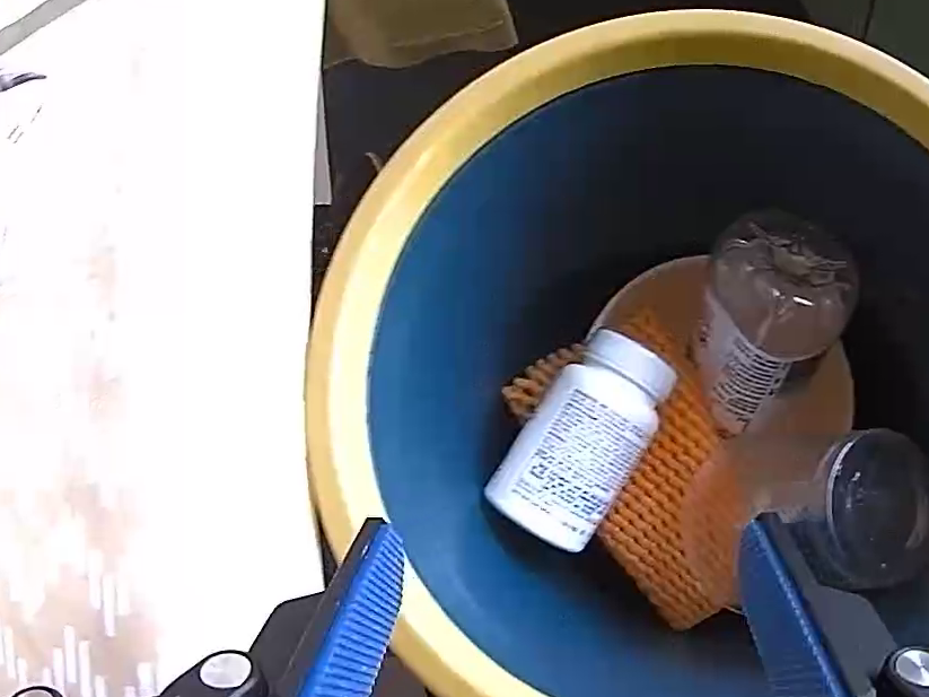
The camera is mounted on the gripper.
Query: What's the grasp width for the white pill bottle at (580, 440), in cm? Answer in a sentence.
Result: The white pill bottle at (580, 440) is approximately 4.6 centimetres in width.
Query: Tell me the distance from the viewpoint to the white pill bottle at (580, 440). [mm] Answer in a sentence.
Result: The depth of the white pill bottle at (580, 440) is 261 millimetres.
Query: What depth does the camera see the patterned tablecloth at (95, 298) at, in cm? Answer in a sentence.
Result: From the lens, the patterned tablecloth at (95, 298) is about 16.9 centimetres away.
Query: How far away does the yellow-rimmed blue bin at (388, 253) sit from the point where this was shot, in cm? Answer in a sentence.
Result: The yellow-rimmed blue bin at (388, 253) lies at roughly 21.0 centimetres from the camera.
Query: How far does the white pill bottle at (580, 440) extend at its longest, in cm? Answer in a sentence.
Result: Along its longest axis, the white pill bottle at (580, 440) measures 8.4 centimetres.
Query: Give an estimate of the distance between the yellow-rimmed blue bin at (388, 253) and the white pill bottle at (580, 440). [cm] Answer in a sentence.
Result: Taking depth into account, the yellow-rimmed blue bin at (388, 253) and the white pill bottle at (580, 440) are 10.1 centimetres apart.
